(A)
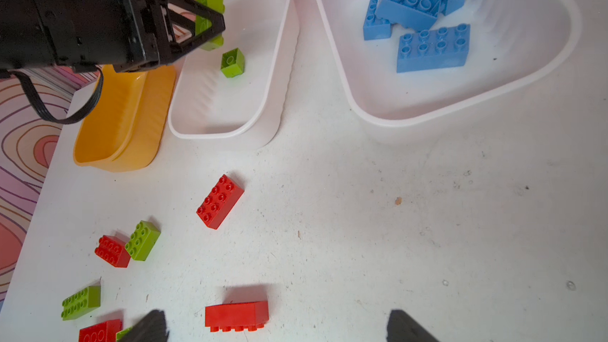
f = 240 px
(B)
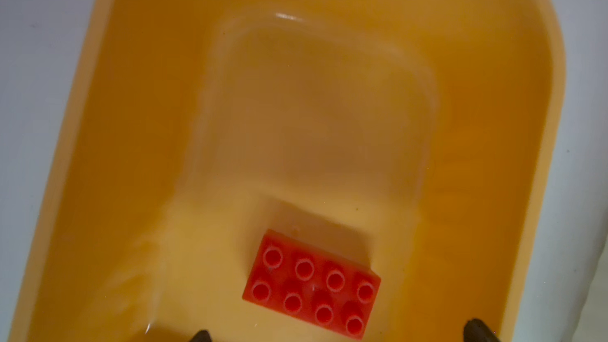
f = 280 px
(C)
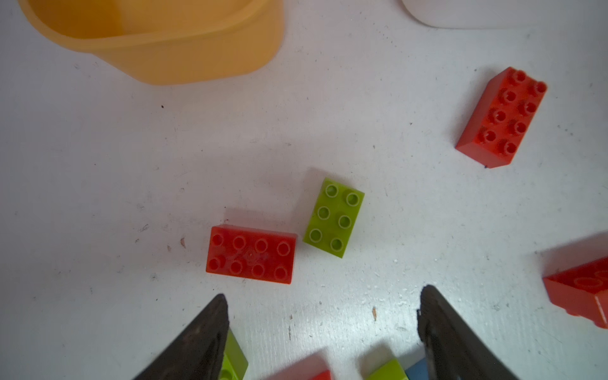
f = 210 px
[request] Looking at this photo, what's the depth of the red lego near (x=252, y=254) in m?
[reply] About 0.156 metres.
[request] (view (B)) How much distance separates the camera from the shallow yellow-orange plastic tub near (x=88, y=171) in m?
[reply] About 0.095 metres.
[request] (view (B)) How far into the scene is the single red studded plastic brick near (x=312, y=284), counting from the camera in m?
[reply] About 0.139 metres.
